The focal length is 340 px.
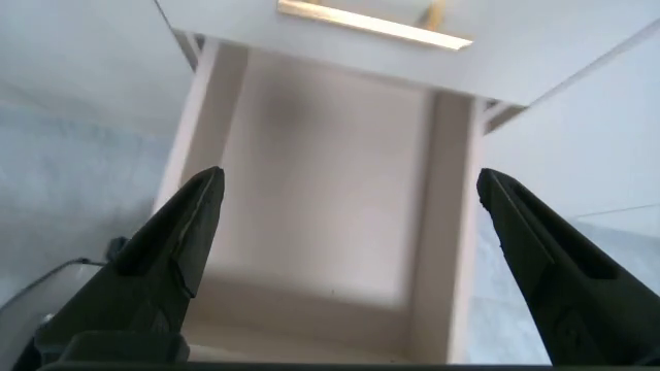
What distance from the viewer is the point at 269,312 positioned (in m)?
0.495

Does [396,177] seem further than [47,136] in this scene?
No

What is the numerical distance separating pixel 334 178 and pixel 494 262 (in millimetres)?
602

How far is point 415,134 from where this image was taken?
23.23 inches

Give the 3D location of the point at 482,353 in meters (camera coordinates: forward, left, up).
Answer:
(0.871, -0.400, -0.447)

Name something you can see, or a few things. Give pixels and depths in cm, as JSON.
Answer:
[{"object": "drawer", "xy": [330, 206], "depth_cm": 55.0}]

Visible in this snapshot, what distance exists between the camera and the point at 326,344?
18.85 inches

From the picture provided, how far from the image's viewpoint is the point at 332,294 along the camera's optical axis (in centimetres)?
50.9

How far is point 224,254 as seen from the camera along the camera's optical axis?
1.665 ft

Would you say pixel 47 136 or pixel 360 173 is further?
pixel 47 136

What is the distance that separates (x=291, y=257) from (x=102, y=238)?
566 mm

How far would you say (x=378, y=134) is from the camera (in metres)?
0.582

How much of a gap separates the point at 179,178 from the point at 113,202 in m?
0.587

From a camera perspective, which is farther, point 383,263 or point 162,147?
point 162,147

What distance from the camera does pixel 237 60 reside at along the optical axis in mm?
487

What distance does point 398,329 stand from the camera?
0.504 meters

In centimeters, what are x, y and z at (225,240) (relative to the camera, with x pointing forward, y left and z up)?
(51.2, 15.8, -8.8)

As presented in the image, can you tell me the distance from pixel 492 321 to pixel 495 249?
188mm
